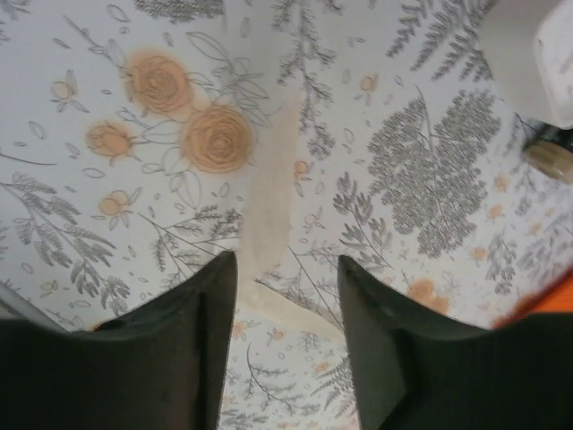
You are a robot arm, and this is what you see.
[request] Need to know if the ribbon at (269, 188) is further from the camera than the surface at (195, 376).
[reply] Yes.
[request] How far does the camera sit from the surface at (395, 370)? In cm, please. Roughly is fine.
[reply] 7 centimeters.
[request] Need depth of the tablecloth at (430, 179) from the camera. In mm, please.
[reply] 262 millimeters.
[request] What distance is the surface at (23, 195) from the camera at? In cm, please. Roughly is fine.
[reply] 18 centimeters.
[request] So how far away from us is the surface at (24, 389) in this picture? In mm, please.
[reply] 36 millimeters.
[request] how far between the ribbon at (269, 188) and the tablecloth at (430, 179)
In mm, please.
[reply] 125 millimeters.
